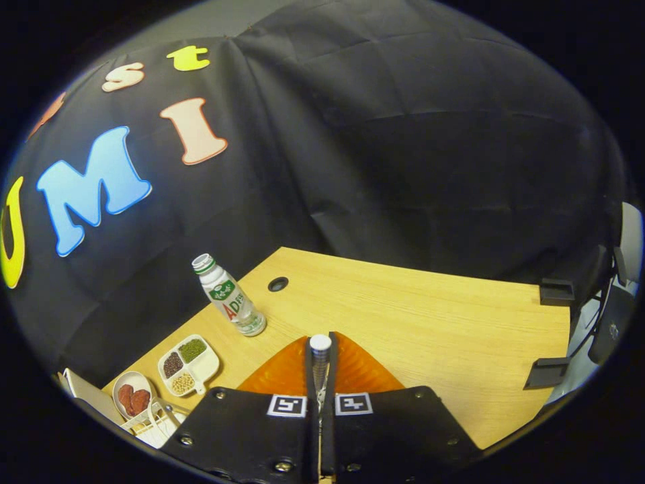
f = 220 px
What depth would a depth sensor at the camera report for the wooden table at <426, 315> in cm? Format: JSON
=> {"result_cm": 29.7}
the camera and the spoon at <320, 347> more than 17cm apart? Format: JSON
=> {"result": false}
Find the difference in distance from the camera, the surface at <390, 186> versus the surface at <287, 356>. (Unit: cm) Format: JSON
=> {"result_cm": 58.9}
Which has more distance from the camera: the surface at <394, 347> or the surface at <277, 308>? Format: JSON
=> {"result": "surface at <277, 308>"}
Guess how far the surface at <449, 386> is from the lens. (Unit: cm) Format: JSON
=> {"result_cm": 17.6}
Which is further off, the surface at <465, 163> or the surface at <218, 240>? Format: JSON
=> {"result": "surface at <218, 240>"}
